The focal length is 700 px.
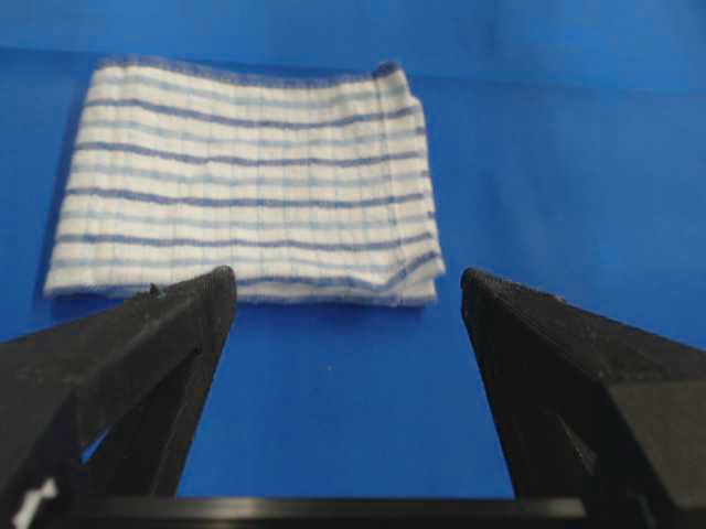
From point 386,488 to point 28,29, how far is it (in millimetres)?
337

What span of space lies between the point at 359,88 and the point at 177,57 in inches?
4.46

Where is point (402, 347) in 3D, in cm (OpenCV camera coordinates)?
(3.1, 4.3, 34.8)

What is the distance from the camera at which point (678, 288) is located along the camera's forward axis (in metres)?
0.383

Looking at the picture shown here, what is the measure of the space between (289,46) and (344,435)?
242 mm

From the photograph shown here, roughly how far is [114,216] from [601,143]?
0.947 feet

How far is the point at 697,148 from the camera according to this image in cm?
43.6

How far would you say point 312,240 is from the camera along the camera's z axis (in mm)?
362

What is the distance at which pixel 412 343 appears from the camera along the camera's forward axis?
13.77 inches

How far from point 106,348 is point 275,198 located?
0.269m

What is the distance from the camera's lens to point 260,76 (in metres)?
0.408

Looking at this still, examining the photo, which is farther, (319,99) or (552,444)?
(319,99)

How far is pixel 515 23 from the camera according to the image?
18.61 inches

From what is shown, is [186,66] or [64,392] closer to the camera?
[64,392]

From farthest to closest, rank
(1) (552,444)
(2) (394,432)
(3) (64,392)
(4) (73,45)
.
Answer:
(4) (73,45) > (2) (394,432) > (1) (552,444) > (3) (64,392)

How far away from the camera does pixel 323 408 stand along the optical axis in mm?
328

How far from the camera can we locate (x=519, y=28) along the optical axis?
18.51 inches

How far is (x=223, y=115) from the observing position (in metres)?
0.394

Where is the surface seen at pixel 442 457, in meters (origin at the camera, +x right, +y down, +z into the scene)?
(0.047, 0.091, 0.323)

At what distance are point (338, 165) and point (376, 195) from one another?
1.06 inches

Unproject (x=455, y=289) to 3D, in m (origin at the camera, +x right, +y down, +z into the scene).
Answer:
(0.060, 0.015, 0.368)

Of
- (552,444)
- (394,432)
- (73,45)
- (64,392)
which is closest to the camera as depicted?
(64,392)

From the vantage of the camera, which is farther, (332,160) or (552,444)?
(332,160)
